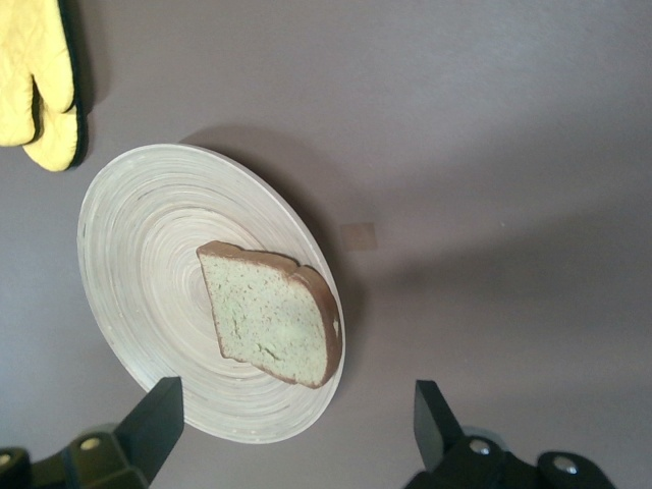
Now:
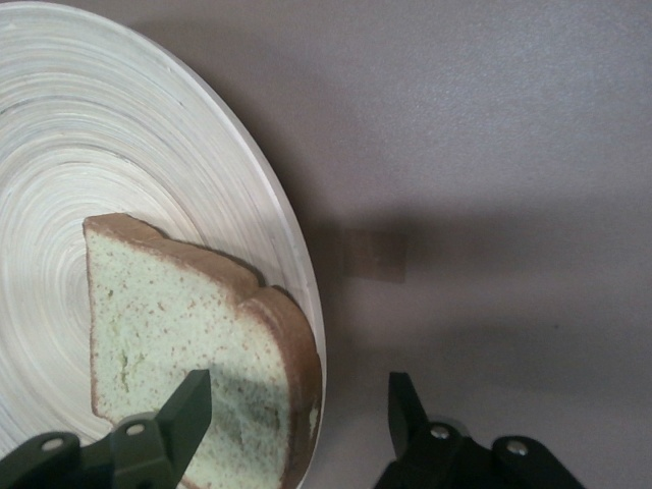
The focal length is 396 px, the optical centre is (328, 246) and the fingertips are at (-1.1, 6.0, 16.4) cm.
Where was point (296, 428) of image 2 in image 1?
[328, 332]
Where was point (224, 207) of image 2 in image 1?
[271, 228]
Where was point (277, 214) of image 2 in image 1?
[297, 228]
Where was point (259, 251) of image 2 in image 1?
[293, 248]
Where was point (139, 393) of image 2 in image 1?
[247, 337]
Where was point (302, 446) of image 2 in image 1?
[333, 341]
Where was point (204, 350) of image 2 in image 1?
[276, 304]
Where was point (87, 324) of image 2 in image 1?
[206, 308]
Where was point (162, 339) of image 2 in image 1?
[254, 304]
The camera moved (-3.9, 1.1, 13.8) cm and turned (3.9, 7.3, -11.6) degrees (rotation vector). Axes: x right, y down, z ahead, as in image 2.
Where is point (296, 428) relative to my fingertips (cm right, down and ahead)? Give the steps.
Same point in image 1: (328, 332)
Lens distortion: small
With the camera's turn undone = (328, 332) rotated by (-3.9, -7.3, 11.6) degrees = (257, 355)
Shift in y = 355 - 428 = -73 px
Pixels from centre = 355 - 246 = 109 px
Depth = (focal length * move down - pixels from centre * move ahead) / shift = (396 * 1.1 - 109 * 13.8) / (-73) = (435.6 - 1504.2) / (-73) = -1068.6 / (-73) = 14.6 cm
Right of the camera = (x - centre x) * depth / focal length = (296 - 328) * 14.6 / 396 = -1.2 cm
Down from the camera = (y - centre y) * depth / focal length = (428 - 246) * 14.6 / 396 = 6.7 cm
Offset = (right, down, depth) - fingertips = (-1.2, 6.7, 14.6) - (-1.1, 6.0, 16.4) = (-0.1, 0.7, -1.8) cm
Would closing now pinch that exact spot? yes
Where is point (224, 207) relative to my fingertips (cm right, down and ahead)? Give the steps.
Same point in image 1: (271, 228)
Lens distortion: small
With the camera's turn undone = (271, 228) rotated by (-3.9, -7.3, 11.6) degrees = (221, 238)
Shift in y = 238 - 207 = 31 px
Pixels from centre = 238 - 246 = -8 px
Depth = (focal length * move down - pixels from centre * move ahead) / shift = (396 * 1.1 - (-8) * 13.8) / 31 = (435.6 - (-110.4)) / 31 = 546 / 31 = 17.6 cm
Right of the camera = (x - centre x) * depth / focal length = (224 - 328) * 17.6 / 396 = -4.6 cm
Down from the camera = (y - centre y) * depth / focal length = (207 - 246) * 17.6 / 396 = -1.7 cm
Offset = (right, down, depth) - fingertips = (-4.6, -1.7, 17.6) - (-1.1, 6.0, 16.4) = (-3.5, -7.7, 1.2) cm
Would closing now pinch that exact spot? no
